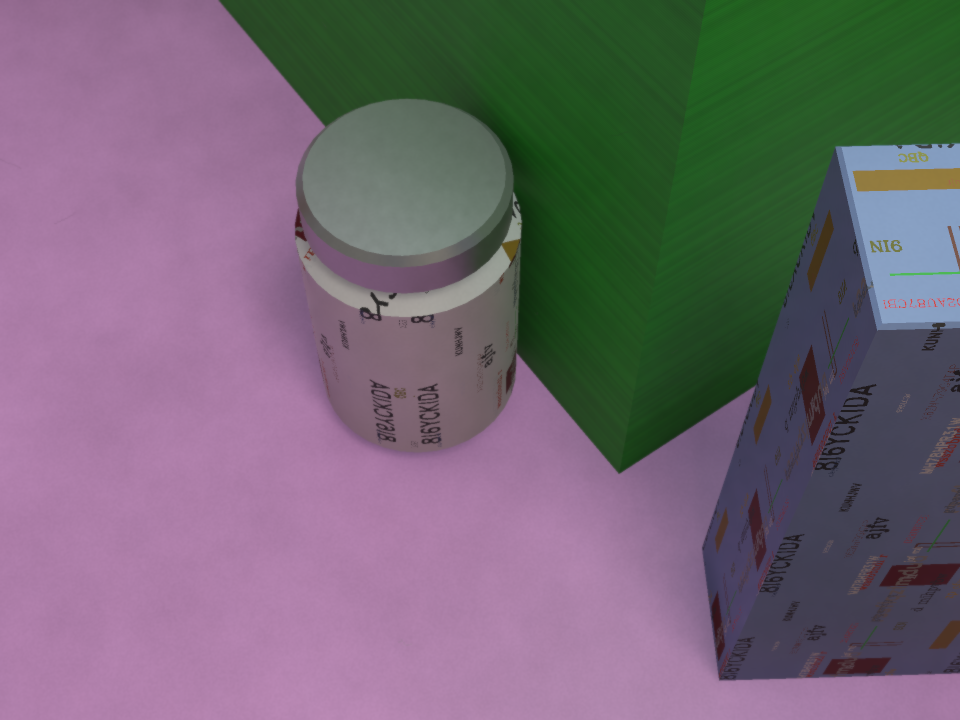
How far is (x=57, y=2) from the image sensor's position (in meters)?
0.510

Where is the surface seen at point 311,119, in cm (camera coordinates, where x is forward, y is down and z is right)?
(47.7, -8.7, -6.1)

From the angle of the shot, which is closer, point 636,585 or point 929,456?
point 929,456

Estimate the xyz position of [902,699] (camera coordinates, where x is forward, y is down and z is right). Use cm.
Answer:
(36.3, 9.3, 11.6)

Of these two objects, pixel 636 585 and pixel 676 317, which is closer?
pixel 676 317

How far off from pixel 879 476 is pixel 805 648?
9.8 centimetres

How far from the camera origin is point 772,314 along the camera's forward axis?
0.379 meters

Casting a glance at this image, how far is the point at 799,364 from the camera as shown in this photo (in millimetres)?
268

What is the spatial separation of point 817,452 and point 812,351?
2.0 cm

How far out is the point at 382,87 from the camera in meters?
0.406

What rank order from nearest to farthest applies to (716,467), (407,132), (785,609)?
(785,609) → (407,132) → (716,467)

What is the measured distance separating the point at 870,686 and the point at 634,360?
0.113 meters

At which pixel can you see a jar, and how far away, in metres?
(411,271), 0.324 metres

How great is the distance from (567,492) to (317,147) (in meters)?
0.129

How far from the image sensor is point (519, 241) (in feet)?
1.147

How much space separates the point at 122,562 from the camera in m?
0.385

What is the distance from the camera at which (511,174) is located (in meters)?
0.337

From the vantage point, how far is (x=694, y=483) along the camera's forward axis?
1.306 ft
